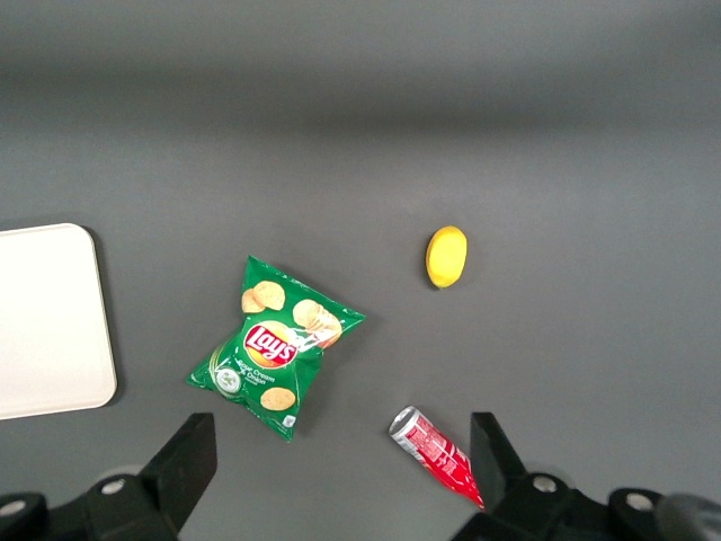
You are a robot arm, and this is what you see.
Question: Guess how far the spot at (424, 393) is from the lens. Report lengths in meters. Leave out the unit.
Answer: 0.606

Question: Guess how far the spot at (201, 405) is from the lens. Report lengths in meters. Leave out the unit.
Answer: 0.631

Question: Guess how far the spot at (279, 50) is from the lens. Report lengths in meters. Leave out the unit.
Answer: 0.545

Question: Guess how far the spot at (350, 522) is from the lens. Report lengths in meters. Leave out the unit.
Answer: 0.633

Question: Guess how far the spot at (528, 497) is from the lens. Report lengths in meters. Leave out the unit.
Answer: 0.097

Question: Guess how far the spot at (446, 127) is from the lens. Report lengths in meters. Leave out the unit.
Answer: 0.557

